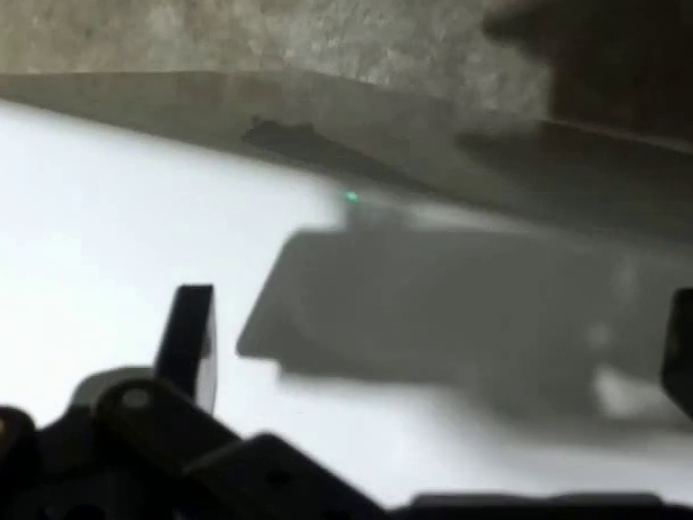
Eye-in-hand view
What is the depth value of the spot at pixel column 26, row 506? Answer in a sentence.
The spot at pixel column 26, row 506 lies at roughly 107 millimeters from the camera.

Now find how far the spot at pixel column 187, row 49 is from the spot at pixel column 533, row 50. Answer in a sentence.
The distance of the spot at pixel column 533, row 50 from the spot at pixel column 187, row 49 is about 420 millimeters.

The spot at pixel column 195, row 408 and the spot at pixel column 79, row 46: which of them is farther from the lens? Answer in a sentence.
Of the spot at pixel column 195, row 408 and the spot at pixel column 79, row 46, the camera is farther from the spot at pixel column 79, row 46.

Work out how far the spot at pixel column 533, row 50 is from the camera's viewpoint. Answer in a sentence.
The z-distance from the camera to the spot at pixel column 533, row 50 is 962 millimeters.

Looking at this photo, what's the depth of the spot at pixel column 660, row 29? Answer in a sentence.
The spot at pixel column 660, row 29 sits 932 millimeters from the camera.

